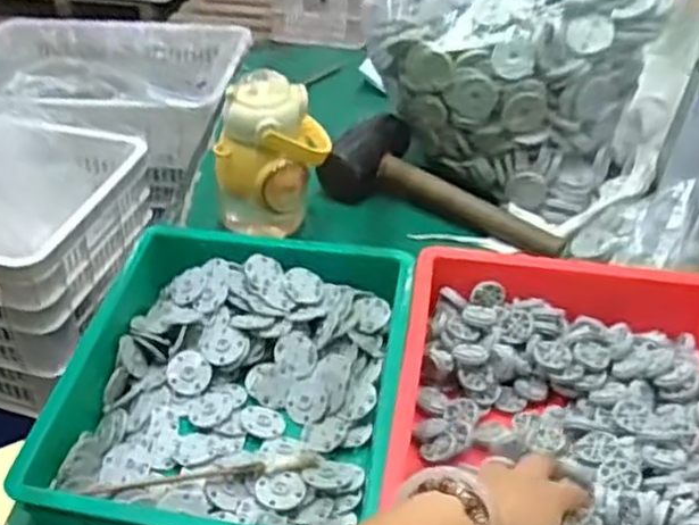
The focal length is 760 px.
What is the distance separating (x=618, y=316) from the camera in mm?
756

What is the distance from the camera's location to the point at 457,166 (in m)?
0.981

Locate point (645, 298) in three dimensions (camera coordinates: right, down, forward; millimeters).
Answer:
(261, 40, 752)

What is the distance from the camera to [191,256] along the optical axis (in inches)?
30.08

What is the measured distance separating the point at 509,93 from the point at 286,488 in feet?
1.729

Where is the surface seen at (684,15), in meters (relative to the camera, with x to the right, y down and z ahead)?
(0.478, -0.348, 1.318)

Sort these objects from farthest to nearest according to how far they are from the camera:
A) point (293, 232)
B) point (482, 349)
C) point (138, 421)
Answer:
point (293, 232)
point (482, 349)
point (138, 421)

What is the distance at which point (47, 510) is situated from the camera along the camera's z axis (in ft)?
1.592

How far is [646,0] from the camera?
3.022 ft

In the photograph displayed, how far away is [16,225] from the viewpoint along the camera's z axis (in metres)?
1.009

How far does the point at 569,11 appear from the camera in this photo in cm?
92.0

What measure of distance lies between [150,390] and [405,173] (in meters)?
0.444

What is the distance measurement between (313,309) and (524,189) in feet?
1.162

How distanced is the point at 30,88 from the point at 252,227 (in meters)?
0.723

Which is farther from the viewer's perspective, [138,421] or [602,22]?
[602,22]

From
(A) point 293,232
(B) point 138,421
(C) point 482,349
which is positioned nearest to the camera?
(B) point 138,421

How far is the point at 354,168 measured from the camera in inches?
37.69

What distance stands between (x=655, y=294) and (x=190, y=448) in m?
0.442

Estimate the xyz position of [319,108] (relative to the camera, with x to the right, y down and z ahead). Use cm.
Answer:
(-5.6, -23.0, 124.9)

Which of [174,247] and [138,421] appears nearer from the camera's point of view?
[138,421]

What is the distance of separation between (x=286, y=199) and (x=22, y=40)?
109.0 centimetres

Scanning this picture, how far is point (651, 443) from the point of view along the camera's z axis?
0.637 metres
